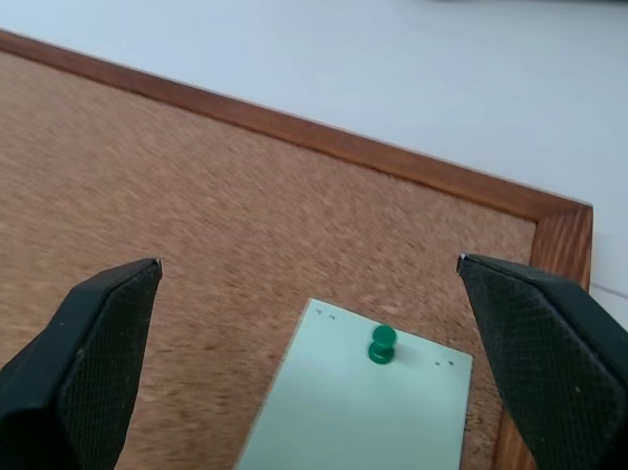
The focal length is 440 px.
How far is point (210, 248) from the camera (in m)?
0.153
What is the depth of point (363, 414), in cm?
11.5
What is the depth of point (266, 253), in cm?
15.2
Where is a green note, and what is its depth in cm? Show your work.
Pixel: (361, 410)
Endpoints: (267, 398), (459, 467)
Span in the image = √((459 − 267)² + (467 − 398)²) = 204 px
Physical span ≈ 5.0 cm
Distance = focal length × physical span ÷ span in the image = 440 × 5.0 ÷ 204 = 10.8 cm
